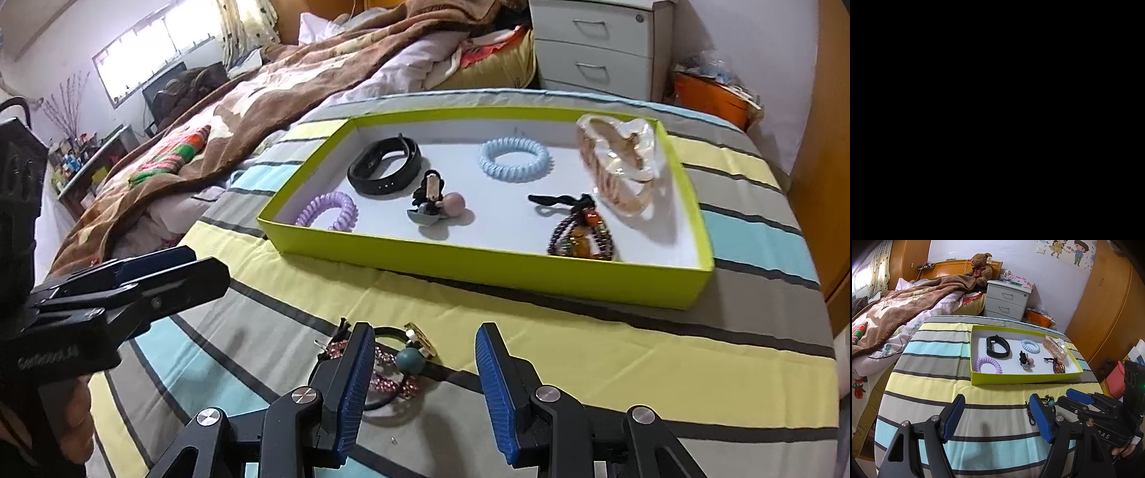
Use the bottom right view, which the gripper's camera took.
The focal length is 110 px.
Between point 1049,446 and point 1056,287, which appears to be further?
point 1056,287

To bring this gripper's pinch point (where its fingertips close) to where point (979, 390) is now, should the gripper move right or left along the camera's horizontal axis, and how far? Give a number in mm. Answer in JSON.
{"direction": "left", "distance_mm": 30}

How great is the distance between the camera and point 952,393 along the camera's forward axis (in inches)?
6.72

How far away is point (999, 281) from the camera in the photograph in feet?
3.138

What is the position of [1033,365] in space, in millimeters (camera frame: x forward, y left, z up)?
(252, -86, 1)

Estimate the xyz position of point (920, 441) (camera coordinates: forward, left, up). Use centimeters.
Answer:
(10.5, 10.8, -10.7)

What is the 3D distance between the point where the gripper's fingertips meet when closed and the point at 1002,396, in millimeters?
60

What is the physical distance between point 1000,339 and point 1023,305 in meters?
0.816

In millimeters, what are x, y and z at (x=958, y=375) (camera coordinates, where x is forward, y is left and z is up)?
(197, 69, -16)

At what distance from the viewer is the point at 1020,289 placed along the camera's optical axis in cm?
79.7

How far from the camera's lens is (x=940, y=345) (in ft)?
0.787

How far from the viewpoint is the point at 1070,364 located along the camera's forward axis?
0.281 m

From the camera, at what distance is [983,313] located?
3.427ft

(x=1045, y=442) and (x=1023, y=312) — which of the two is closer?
(x=1045, y=442)

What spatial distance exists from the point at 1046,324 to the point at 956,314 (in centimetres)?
96.8

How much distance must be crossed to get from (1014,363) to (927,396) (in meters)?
0.184

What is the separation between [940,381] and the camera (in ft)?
0.591

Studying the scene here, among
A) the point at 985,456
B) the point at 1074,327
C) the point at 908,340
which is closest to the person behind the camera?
the point at 985,456

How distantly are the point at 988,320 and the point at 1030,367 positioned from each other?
0.226m

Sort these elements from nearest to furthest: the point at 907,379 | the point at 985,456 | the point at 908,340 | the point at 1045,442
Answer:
the point at 985,456 → the point at 1045,442 → the point at 907,379 → the point at 908,340

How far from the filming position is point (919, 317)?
1.345 feet

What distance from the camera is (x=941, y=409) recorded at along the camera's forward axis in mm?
148

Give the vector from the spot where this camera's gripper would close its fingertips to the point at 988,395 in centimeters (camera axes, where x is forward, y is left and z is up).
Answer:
(5.2, 1.4, -1.5)

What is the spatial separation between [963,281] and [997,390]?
3.663 feet

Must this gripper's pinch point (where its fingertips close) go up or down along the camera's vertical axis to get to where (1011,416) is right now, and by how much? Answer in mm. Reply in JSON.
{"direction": "down", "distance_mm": 46}

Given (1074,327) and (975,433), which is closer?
(975,433)

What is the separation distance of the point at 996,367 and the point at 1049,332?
32.0 centimetres
